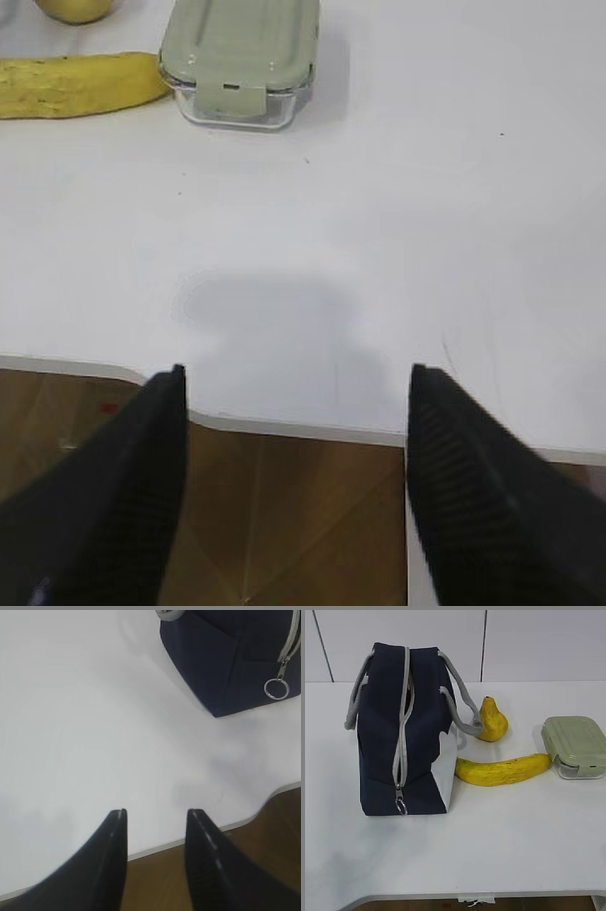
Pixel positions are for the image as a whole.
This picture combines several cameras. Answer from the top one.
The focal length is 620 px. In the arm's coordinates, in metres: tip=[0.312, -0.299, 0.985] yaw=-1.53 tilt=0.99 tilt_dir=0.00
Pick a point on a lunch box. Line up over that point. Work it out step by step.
Lunch box: at (239, 58)
Spot straight below the gripper: (263, 567)
Offset right in the image ≈ -0.023 m
Offset up in the image ≈ 0.305 m
Image right, in the arm's axes = (cos(yaw), sin(yaw)) = (cos(-1.53), sin(-1.53)) = (0.041, -0.999)
Image up, in the arm's axes = (-sin(yaw), cos(yaw)) = (0.999, 0.041)
Move = offset right * image right + offset up * image up = -0.023 * (0.041, -0.999) + 0.305 * (0.999, 0.041) = (0.304, 0.035) m
New position = tip + move = (0.312, -0.299) + (0.304, 0.035) = (0.616, -0.264) m
Length of the move = sqrt(0.304^2 + 0.035^2) = 0.306 m
Lined up already (within 0.02 m)? 0.306 >= 0.02, so no
